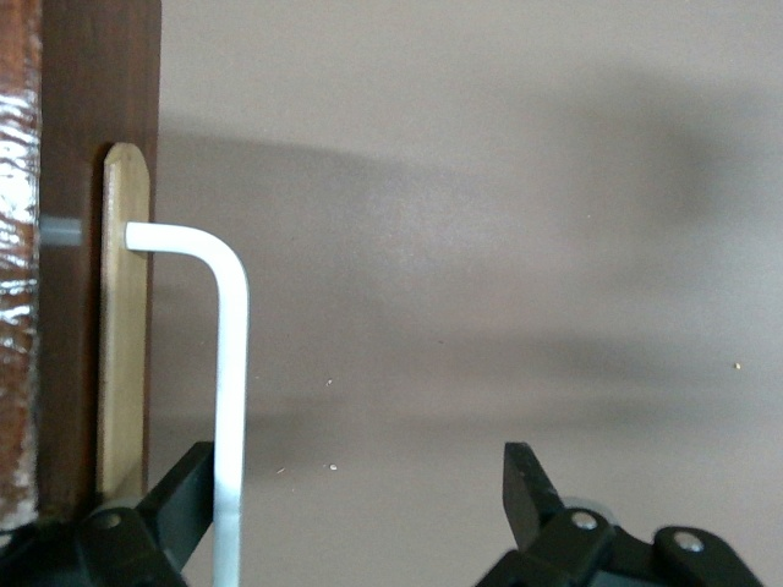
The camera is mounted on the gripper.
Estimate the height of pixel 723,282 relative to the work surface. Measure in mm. 0 millimeters
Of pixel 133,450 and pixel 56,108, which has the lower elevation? pixel 133,450
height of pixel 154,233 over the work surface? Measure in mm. 159 millimeters
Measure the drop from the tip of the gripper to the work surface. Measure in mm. 136 millimeters
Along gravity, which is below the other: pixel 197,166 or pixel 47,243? pixel 197,166
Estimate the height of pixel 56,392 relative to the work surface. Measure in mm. 181 millimeters
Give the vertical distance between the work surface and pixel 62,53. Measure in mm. 184 millimeters
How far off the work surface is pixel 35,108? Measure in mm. 193 millimeters
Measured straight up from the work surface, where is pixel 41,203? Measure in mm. 191 millimeters
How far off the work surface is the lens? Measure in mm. 296 millimeters
